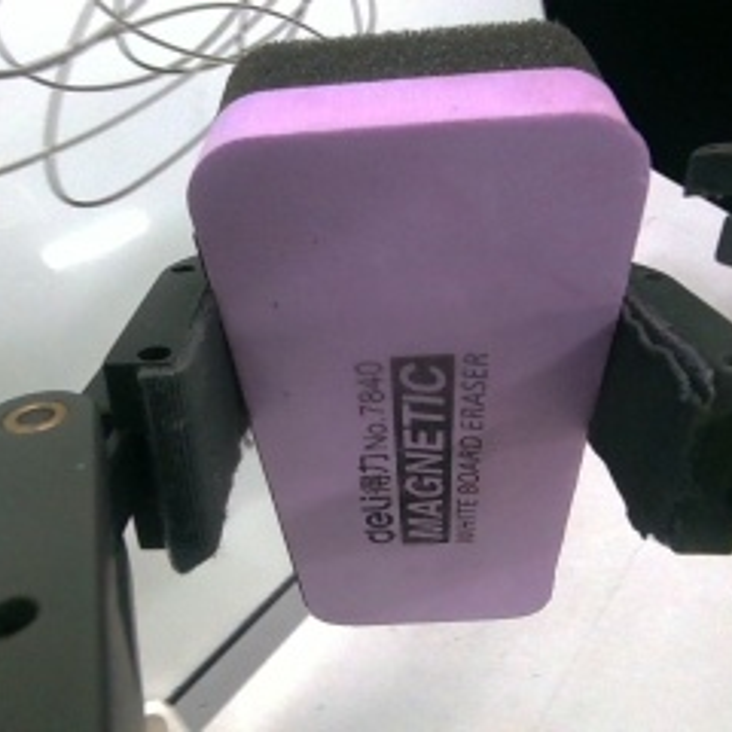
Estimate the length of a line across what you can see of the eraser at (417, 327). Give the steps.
Real size ≈ 5.4 cm
Edges: (230, 341), (616, 313)
Size in pixels = √((616 − 230)² + (341 − 313)²) = 387 px
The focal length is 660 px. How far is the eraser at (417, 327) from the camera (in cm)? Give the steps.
Depth = focal length × real size / size in pixels = 660 × 5.4 / 387 = 9.2 cm
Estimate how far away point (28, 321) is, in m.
0.143
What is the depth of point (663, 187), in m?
0.477
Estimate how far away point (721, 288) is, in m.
0.410
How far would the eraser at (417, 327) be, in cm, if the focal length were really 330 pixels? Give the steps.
Depth = focal length × real size / size in pixels = 330 × 5.4 / 387 = 4.6 cm
